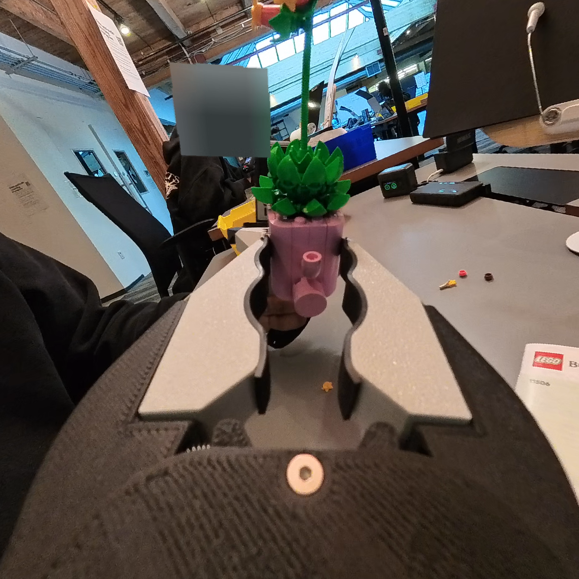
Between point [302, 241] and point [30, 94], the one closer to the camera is point [302, 241].
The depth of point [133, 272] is 4499 millimeters.
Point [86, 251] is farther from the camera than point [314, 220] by 3854 millimeters.
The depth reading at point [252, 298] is 100 millimeters.
